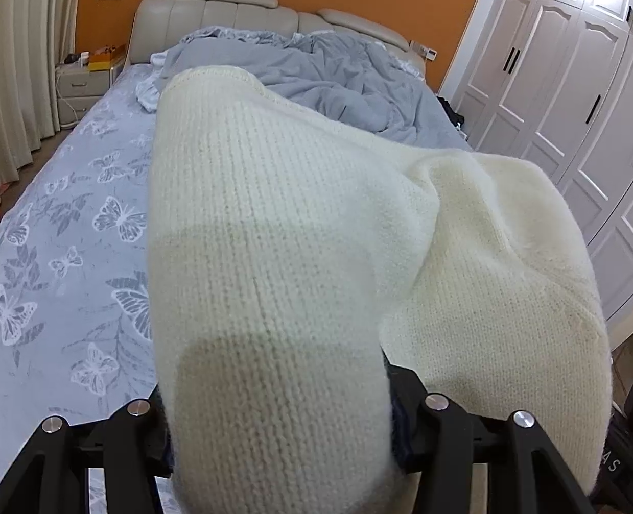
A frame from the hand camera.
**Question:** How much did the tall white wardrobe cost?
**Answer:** Can't tell from the photo.

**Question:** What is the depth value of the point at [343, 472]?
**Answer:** I'd estimate 6.1 cm.

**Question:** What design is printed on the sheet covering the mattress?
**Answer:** It has white butterflies and leafy sprigs on a pale bluish background.

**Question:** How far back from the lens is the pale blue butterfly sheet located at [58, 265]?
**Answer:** Its depth is about 39.3 cm.

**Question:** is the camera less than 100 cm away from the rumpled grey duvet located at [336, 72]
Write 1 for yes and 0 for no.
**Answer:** 0

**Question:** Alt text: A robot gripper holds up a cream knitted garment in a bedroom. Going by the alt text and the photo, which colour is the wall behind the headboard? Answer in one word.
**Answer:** Orange

